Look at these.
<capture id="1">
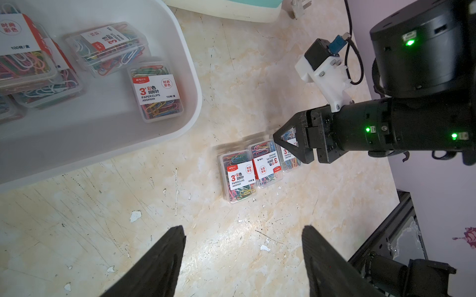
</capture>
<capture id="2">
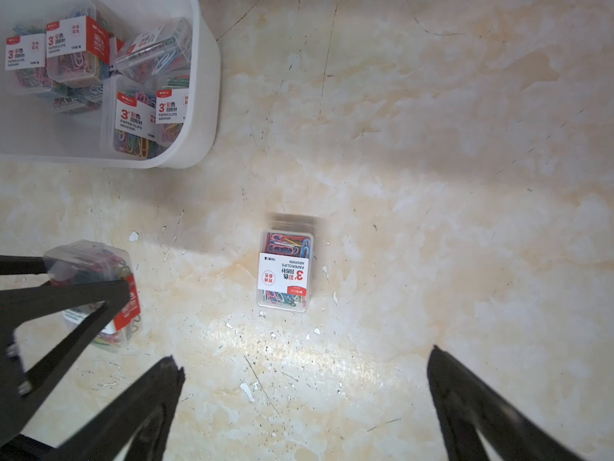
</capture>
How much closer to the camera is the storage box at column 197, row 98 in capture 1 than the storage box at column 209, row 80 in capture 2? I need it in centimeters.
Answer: 5.2 cm
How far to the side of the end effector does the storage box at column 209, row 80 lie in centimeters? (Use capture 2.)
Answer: 9.2 cm to the left
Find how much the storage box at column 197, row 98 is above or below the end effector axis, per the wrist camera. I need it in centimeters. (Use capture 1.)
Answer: 4.5 cm up
